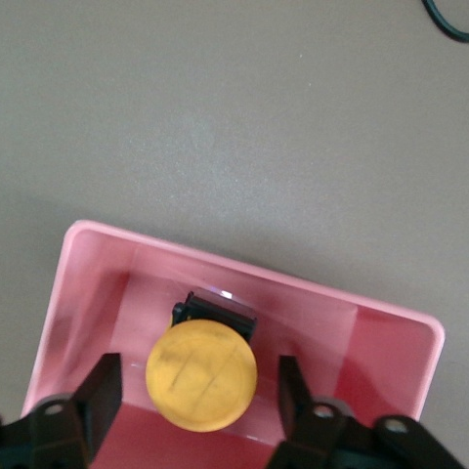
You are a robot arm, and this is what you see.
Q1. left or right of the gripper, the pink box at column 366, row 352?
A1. right

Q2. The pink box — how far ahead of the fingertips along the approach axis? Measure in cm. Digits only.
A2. 2.2

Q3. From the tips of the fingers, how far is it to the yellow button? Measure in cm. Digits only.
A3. 4.1

